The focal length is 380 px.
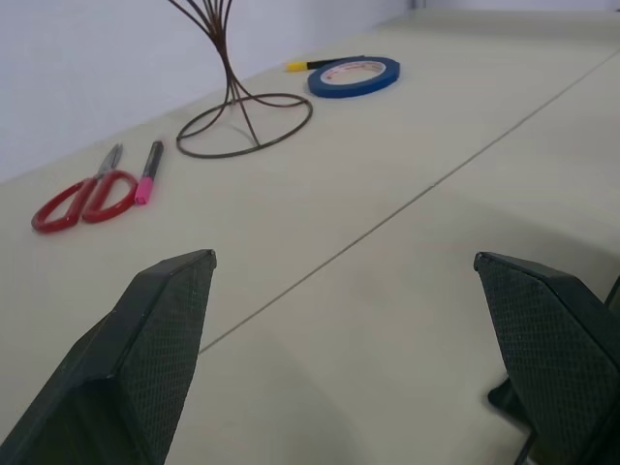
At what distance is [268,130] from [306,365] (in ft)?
0.967

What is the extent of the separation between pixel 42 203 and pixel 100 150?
4.50 inches

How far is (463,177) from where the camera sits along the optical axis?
0.275 metres

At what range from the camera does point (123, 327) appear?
62 millimetres

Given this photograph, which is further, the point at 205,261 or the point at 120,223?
the point at 120,223

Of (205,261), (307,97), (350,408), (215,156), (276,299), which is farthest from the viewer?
(307,97)

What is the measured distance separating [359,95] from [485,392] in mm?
371

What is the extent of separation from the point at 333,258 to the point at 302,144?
0.549 ft

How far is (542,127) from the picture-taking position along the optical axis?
0.310 meters

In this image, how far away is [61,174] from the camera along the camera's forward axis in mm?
435

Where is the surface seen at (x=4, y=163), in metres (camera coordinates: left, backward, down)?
(0.361, -0.446, -0.086)

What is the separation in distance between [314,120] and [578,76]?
26.6 cm

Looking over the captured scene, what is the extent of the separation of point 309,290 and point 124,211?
21.0 cm

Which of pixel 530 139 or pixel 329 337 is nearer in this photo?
pixel 329 337

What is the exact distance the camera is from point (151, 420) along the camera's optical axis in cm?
6.3

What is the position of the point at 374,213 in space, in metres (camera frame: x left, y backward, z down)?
(-0.044, -0.264, -0.015)

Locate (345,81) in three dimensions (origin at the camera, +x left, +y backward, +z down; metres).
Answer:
(-0.044, -0.482, -0.195)

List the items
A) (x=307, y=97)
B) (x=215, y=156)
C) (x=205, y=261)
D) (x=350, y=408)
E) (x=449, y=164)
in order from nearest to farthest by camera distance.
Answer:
1. (x=205, y=261)
2. (x=350, y=408)
3. (x=449, y=164)
4. (x=215, y=156)
5. (x=307, y=97)

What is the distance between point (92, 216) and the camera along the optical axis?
1.090 feet

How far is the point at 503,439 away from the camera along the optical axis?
0.139 metres

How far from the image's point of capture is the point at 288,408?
166mm

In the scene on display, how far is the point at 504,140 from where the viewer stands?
305 millimetres
